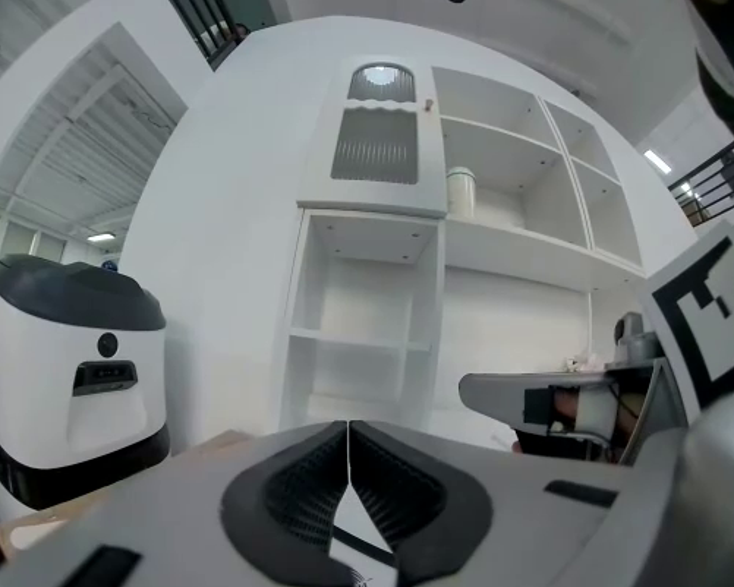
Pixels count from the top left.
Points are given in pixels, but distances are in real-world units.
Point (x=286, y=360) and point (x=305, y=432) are 31 centimetres apart.
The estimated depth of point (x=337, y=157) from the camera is 44 centimetres.
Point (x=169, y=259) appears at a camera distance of 73 centimetres.
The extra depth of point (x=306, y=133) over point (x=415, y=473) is 77 centimetres.
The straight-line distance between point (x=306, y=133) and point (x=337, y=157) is 58 centimetres.
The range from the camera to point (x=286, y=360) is 37 centimetres.
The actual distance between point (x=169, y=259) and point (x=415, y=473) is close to 111 centimetres.
